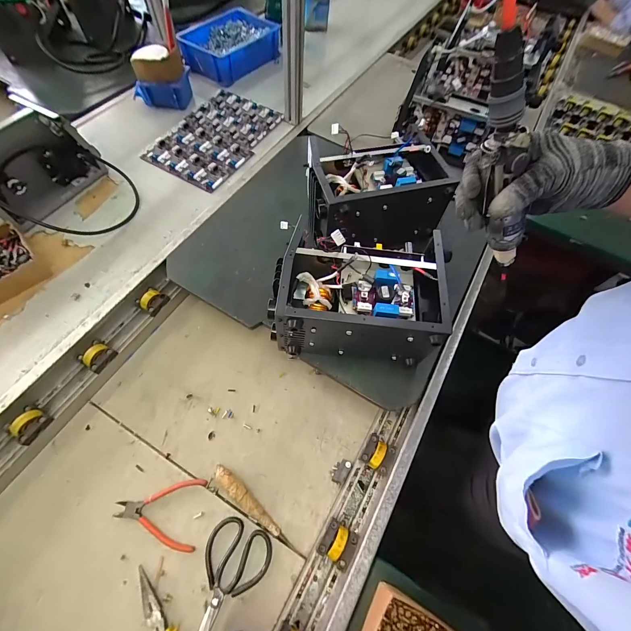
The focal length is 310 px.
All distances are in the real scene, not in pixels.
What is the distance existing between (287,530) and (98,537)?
309 millimetres

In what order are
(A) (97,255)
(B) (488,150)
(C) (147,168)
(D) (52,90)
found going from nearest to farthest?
(B) (488,150) < (A) (97,255) < (C) (147,168) < (D) (52,90)

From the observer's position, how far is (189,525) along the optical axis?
0.52 metres

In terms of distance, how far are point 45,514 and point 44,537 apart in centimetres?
3.3

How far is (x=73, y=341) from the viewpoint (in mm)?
582

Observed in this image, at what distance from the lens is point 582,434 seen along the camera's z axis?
260 millimetres

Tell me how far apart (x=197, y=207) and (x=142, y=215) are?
0.13 m

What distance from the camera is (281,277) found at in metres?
0.49

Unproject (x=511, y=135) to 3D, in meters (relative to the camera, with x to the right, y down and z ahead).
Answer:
(0.183, -0.168, 0.288)

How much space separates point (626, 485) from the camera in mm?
210

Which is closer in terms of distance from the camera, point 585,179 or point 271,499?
point 585,179

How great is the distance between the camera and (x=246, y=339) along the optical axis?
691mm

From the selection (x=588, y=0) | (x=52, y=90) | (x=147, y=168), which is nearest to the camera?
(x=147, y=168)

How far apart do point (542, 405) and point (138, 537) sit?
2.058 feet

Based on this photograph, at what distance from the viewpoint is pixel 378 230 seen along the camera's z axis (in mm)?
666

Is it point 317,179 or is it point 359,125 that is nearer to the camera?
point 317,179

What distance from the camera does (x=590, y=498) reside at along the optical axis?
0.767 ft

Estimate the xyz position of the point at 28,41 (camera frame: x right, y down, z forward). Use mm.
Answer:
(-836, -797, 900)

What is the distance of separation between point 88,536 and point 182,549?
0.15 metres

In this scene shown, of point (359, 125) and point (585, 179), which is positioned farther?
point (359, 125)

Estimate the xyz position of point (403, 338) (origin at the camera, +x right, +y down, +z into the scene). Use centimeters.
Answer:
(14.1, 3.6, 49.1)

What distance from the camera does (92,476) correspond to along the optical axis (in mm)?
543

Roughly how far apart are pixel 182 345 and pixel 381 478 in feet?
1.58
